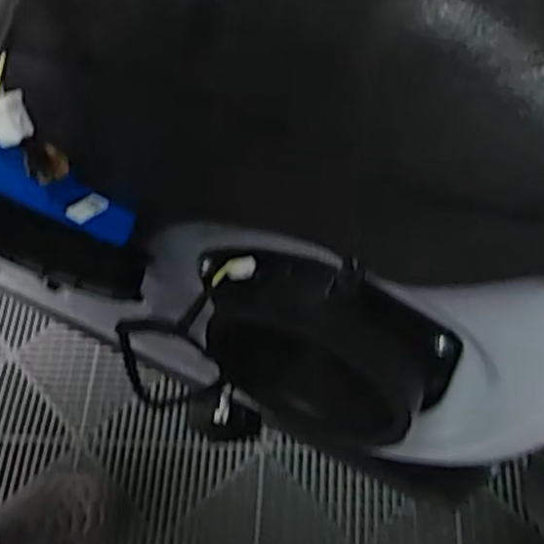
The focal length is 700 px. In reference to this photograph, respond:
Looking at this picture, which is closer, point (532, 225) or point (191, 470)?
point (532, 225)

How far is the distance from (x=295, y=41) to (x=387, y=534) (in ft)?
2.892

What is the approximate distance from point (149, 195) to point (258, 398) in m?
0.178

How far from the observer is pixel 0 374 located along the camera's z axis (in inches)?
44.67

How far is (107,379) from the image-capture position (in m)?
1.150

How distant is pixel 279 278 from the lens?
15.92 inches

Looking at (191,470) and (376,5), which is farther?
(191,470)

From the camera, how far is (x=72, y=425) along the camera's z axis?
3.589ft

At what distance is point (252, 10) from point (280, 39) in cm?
1.4

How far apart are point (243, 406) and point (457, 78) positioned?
342 mm

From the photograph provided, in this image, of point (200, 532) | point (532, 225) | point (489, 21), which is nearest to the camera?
point (489, 21)

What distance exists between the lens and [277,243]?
404 millimetres

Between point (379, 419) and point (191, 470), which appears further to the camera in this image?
point (191, 470)

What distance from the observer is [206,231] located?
42.4 cm

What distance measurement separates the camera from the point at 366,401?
42.9 centimetres

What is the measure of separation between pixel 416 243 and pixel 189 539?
82.9 cm

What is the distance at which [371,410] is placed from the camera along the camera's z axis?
1.429 feet

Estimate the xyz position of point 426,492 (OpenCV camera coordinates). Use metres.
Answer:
(0.157, 0.225, 0.707)

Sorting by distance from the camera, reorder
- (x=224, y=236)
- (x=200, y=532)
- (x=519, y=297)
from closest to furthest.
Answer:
(x=519, y=297), (x=224, y=236), (x=200, y=532)

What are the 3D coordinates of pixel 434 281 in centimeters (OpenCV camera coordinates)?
(7.2, 0.4, 31.2)

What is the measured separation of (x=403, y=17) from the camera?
22.5 centimetres

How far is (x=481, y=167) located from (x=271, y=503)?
87.0 cm

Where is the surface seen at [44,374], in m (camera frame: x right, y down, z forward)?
(-0.372, 0.168, 1.141)
